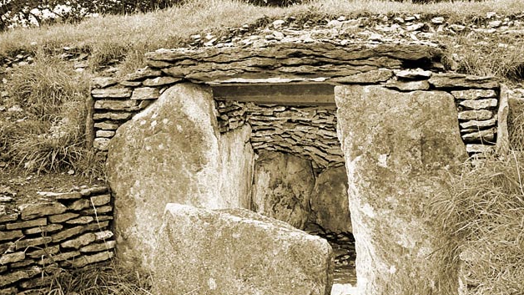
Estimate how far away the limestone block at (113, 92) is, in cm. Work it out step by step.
Edge pixels: (91, 93), (131, 92)
True span ≈ 36.1 cm
Span in the image = √((131 - 91)² + (93 - 92)²) = 40 px
Focal length ≈ 520 px
Depth = focal length · true span / span in the image = 520 · 36.1 / 40 = 469.3 cm
